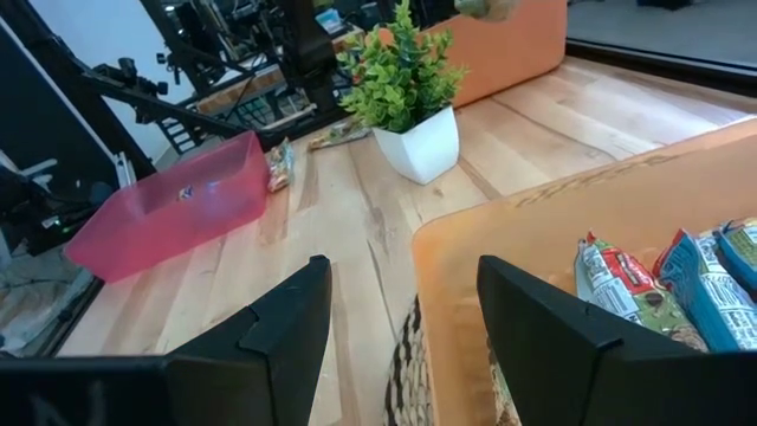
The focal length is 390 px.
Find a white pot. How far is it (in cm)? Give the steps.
Pixel: (421, 152)
Opposite edges: (388, 159), (458, 139)
Apparent size = √((458 - 388)² + (159 - 139)²) = 73 px
Real size ≈ 7.9 cm
Distance from the camera = focal length × real size / apparent size = 390 × 7.9 / 73 = 42.2 cm
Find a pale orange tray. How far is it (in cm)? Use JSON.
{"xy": [679, 187], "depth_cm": 21.5}
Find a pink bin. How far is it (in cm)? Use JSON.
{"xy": [201, 199], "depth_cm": 47.2}
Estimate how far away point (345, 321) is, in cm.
29.7
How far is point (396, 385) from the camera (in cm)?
22.9
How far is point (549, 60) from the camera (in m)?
0.52
